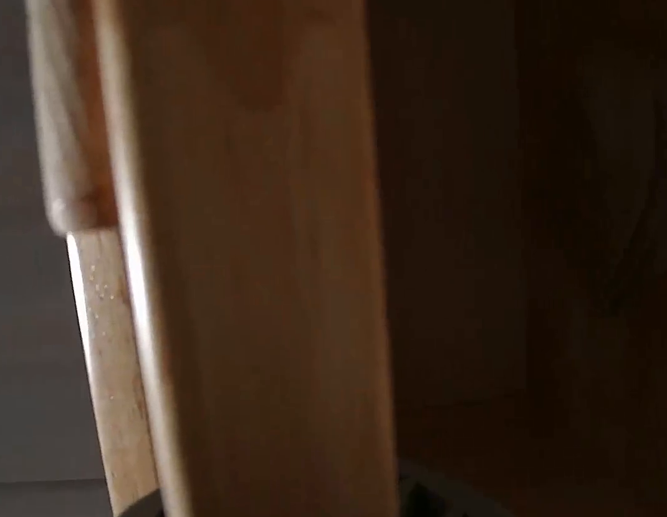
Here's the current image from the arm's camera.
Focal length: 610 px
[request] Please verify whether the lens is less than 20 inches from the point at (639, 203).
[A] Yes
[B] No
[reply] A
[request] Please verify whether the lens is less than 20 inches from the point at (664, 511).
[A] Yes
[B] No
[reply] A
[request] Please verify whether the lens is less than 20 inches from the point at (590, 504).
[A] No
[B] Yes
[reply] B
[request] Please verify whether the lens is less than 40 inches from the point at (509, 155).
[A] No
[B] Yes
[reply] B
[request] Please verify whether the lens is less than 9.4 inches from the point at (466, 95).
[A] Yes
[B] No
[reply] B
